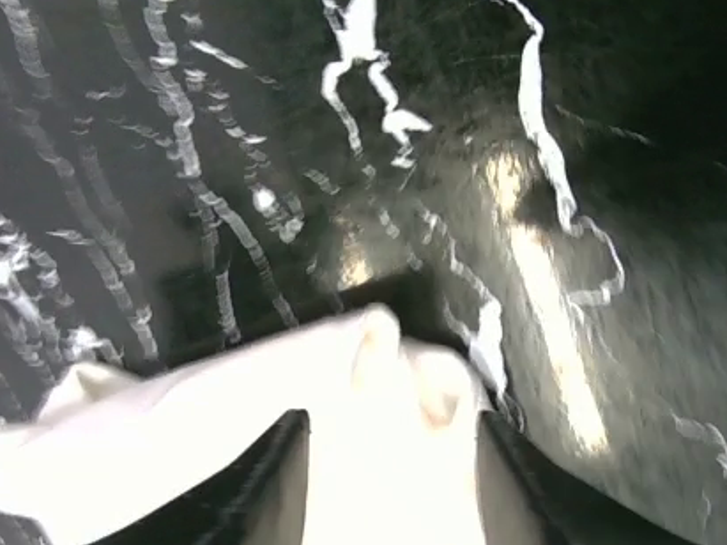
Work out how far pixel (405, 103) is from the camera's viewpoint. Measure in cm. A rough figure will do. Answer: 19 centimetres, roughly.
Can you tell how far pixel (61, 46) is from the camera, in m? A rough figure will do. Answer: It's 0.25 metres away.
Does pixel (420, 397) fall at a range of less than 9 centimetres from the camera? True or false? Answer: False.
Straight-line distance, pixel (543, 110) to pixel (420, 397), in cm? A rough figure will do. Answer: Just about 9 centimetres.
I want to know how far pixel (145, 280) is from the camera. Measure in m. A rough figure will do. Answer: 0.27 metres.
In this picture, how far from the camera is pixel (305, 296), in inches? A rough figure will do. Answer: That's 9 inches.
